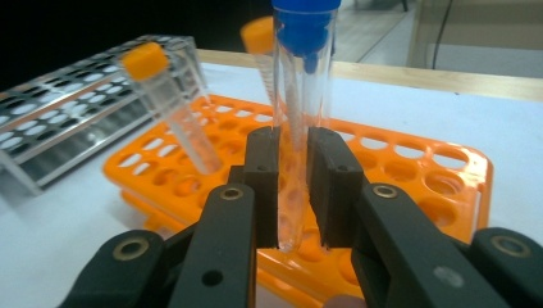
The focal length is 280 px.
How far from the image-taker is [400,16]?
288.8 centimetres

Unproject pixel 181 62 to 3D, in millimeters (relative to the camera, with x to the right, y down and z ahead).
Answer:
(-121, -123, 373)

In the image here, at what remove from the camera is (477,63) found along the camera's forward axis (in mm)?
1657

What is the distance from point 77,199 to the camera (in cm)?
26.0

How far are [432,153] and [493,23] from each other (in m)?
1.390

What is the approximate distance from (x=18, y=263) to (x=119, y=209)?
0.251 ft

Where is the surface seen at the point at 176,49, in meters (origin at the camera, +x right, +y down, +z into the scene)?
(-0.123, -0.135, 0.359)

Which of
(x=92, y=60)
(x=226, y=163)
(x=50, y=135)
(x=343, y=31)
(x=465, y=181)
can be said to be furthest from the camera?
(x=343, y=31)

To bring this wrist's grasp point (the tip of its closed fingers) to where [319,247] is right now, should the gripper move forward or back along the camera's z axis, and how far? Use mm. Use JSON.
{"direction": "forward", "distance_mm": 22}

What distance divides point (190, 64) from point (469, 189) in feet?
1.129

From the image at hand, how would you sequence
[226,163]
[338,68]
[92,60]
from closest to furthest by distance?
[226,163] < [92,60] < [338,68]

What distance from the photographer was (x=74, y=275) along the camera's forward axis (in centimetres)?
19.7

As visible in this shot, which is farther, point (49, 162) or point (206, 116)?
point (49, 162)

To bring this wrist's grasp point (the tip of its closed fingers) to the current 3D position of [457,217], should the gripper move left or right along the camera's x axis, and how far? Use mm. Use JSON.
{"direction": "right", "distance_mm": 81}

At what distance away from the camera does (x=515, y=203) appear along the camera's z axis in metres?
0.190

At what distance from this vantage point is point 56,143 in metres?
0.273

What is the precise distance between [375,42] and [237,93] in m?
2.334

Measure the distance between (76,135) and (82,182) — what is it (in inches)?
2.08

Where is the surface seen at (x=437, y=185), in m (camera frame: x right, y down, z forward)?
(0.094, 0.018, 0.156)

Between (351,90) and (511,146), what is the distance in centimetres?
16.8

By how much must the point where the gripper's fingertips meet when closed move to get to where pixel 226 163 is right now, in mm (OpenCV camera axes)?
(-40, 0, 79)

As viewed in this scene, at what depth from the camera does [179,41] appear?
36.1cm

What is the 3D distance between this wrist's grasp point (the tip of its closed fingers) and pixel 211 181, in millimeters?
83

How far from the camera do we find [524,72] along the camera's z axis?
158.6cm

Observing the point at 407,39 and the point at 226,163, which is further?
the point at 407,39

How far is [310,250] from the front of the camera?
0.132 m
